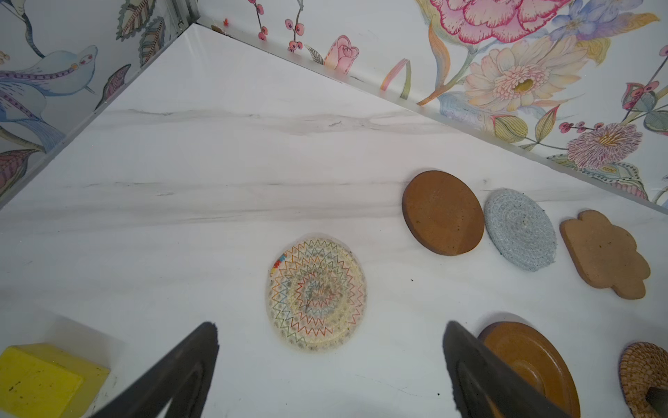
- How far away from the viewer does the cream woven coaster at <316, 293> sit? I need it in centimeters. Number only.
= 24.0
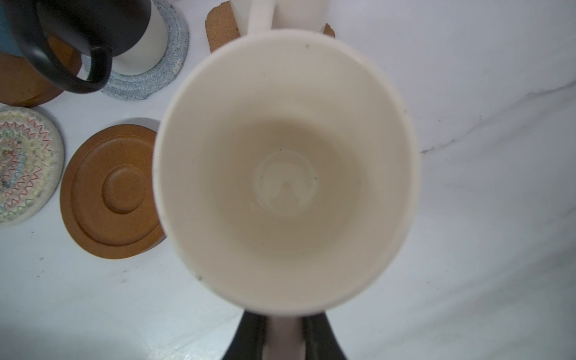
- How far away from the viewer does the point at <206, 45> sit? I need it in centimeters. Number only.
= 19.9
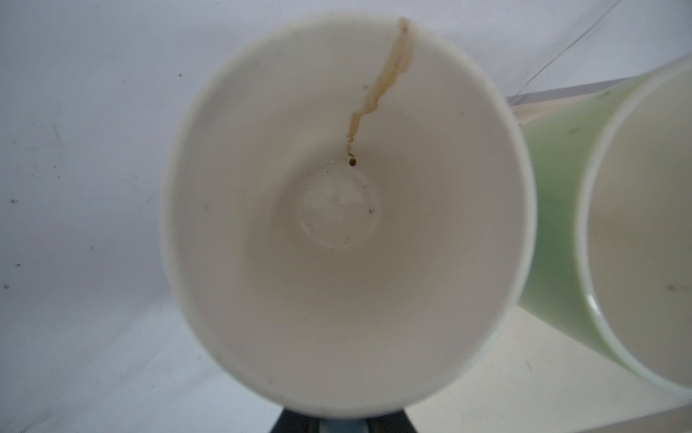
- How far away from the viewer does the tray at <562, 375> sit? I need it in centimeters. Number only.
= 16.9
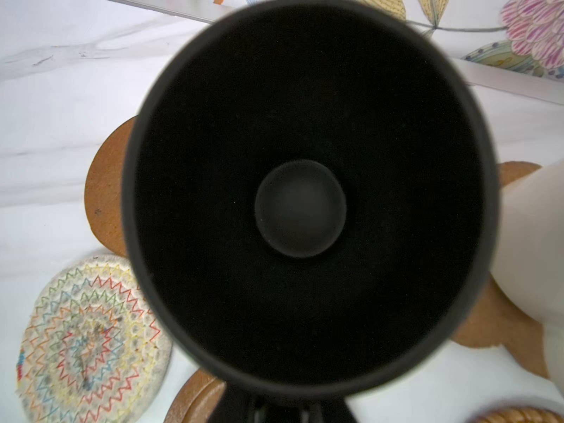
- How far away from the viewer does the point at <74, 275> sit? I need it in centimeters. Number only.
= 16.3
